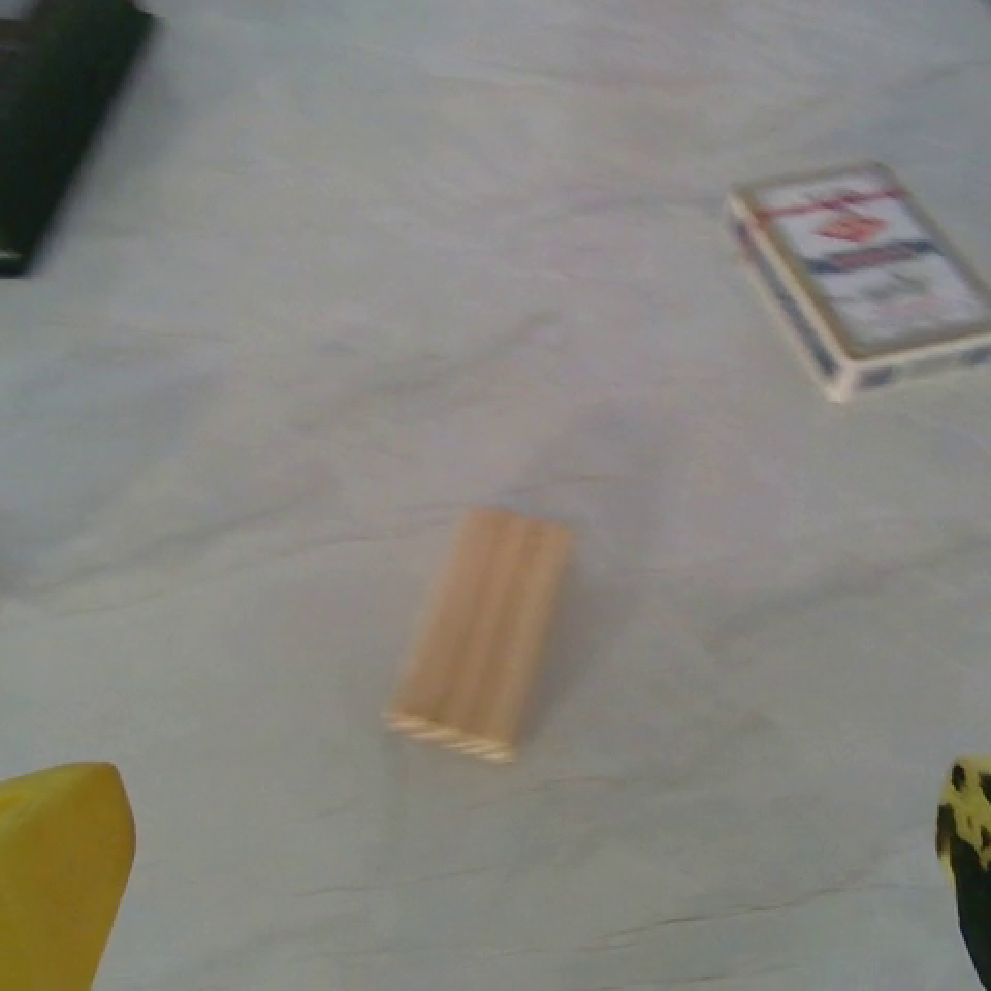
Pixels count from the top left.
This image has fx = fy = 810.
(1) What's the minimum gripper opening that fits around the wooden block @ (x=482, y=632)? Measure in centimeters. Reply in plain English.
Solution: The true width of the wooden block @ (x=482, y=632) is 3.0 cm.
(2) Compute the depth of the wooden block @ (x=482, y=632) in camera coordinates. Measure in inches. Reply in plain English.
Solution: In camera coordinates, the wooden block @ (x=482, y=632) has a depth of 7.8 in.
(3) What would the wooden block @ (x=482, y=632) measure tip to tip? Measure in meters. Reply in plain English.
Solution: Along its longest axis, the wooden block @ (x=482, y=632) measures 0.062 m.
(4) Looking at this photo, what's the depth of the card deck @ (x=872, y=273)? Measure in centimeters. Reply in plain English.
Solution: The camera sees the card deck @ (x=872, y=273) at a depth of 26.6 cm.
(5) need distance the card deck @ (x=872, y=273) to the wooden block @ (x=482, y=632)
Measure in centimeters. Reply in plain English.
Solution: From the card deck @ (x=872, y=273) to the wooden block @ (x=482, y=632) it is 17.8 cm.
